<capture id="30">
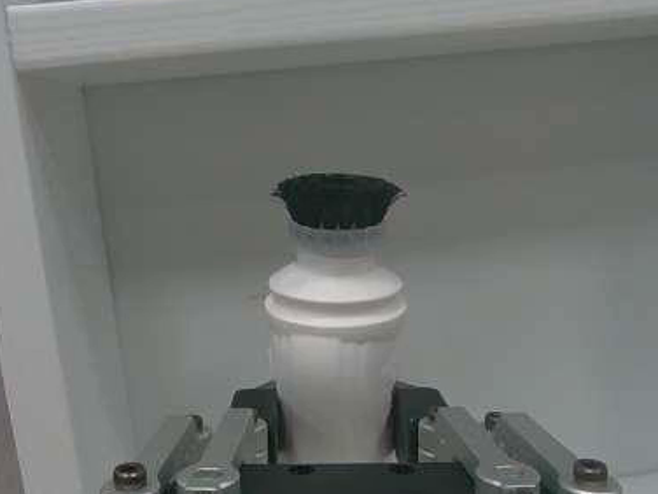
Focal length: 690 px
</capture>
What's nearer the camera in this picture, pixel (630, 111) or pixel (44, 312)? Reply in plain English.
Out of pixel (630, 111) and pixel (44, 312), closest to the camera is pixel (44, 312).
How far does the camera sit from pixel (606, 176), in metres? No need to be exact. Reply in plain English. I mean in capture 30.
Looking through the camera, pixel (606, 176) is about 0.28 metres away.
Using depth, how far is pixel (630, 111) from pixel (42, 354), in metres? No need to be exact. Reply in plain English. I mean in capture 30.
The straight-line distance between pixel (630, 111) and pixel (42, 354) is 0.24 metres.
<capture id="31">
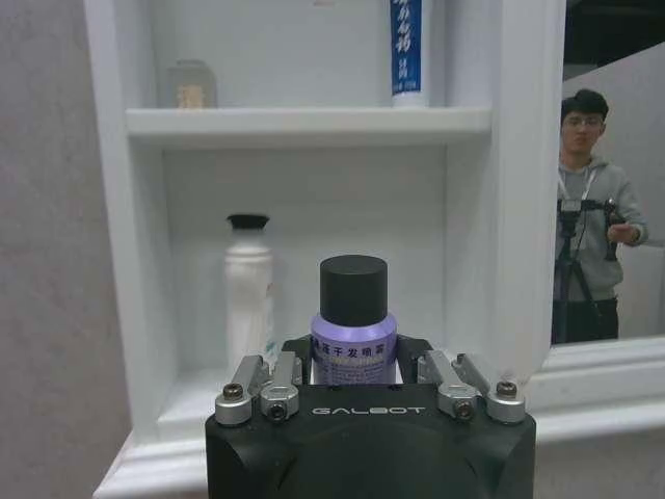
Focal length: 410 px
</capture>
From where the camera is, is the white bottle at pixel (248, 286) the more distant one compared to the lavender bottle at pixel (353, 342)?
yes
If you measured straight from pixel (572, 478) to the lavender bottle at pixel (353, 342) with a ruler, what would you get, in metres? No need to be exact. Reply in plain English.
The straight-line distance between pixel (572, 478) and the lavender bottle at pixel (353, 342) is 0.41 metres.
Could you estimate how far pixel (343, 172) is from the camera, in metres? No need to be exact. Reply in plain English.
Relative to the camera, pixel (343, 172) sits at a depth of 0.37 metres.
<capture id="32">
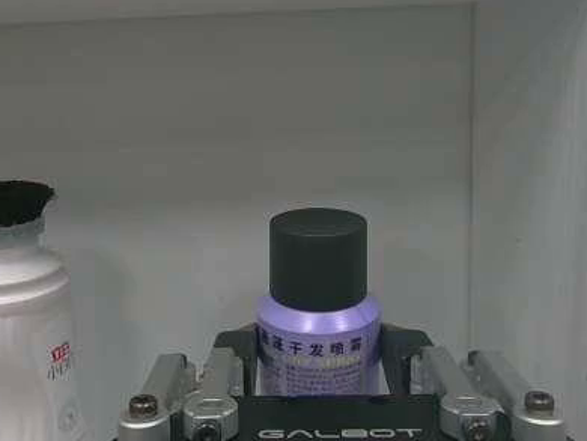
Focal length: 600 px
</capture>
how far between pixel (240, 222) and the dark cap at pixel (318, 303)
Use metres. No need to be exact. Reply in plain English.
Pixel (240, 222) and the dark cap at pixel (318, 303) are 0.08 metres apart.
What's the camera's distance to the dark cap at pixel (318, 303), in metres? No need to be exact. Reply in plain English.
The dark cap at pixel (318, 303) appears at a camera distance of 0.20 metres.
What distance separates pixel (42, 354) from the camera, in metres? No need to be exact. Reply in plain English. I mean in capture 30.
Seen from the camera, pixel (42, 354) lies at a depth of 0.19 metres.
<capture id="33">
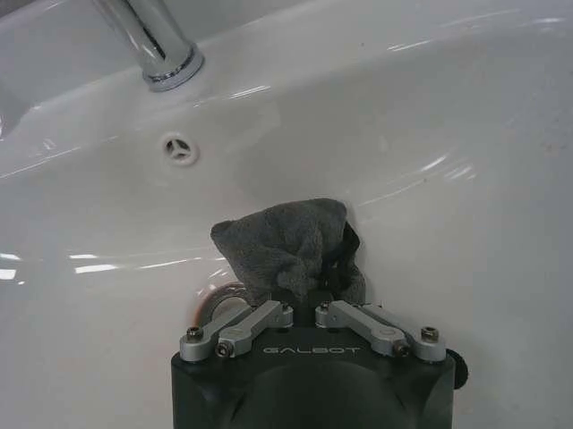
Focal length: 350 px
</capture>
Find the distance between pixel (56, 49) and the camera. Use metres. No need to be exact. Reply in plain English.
The range from the camera to pixel (56, 49) is 0.29 metres.
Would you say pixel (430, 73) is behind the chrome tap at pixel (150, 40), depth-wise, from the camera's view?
no
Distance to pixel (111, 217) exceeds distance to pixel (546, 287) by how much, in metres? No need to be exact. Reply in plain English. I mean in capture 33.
Along the depth axis, pixel (111, 217) lies beyond pixel (546, 287) by 0.08 metres.
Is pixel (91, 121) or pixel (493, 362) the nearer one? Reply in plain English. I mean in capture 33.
Of pixel (91, 121) and pixel (493, 362), the shallower in depth is pixel (493, 362).
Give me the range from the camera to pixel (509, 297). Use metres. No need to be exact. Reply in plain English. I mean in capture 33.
The depth at pixel (509, 297) is 0.21 metres.
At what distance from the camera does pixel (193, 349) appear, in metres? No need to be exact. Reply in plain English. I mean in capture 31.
Pixel (193, 349) is at a depth of 0.37 metres.
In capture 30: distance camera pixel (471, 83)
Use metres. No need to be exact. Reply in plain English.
Pixel (471, 83) has a depth from the camera of 0.27 metres.
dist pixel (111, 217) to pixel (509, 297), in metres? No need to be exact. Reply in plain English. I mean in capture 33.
A straight line from pixel (111, 217) to pixel (509, 297) would be 0.30 metres long.
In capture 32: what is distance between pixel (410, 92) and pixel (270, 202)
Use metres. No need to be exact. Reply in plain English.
The distance from pixel (410, 92) to pixel (270, 202) is 0.08 metres.
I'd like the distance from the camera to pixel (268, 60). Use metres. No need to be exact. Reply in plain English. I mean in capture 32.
The camera sees pixel (268, 60) at a depth of 0.25 metres.
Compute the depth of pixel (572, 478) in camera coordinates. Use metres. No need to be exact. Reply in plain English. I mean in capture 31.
Pixel (572, 478) has a depth from the camera of 0.44 metres.
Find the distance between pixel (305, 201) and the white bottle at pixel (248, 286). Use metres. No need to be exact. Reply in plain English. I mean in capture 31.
Taking depth into account, pixel (305, 201) and the white bottle at pixel (248, 286) are 0.10 metres apart.
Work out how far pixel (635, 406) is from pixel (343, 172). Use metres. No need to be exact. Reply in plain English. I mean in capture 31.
Measured point to point, pixel (635, 406) and pixel (343, 172) are 0.32 metres apart.
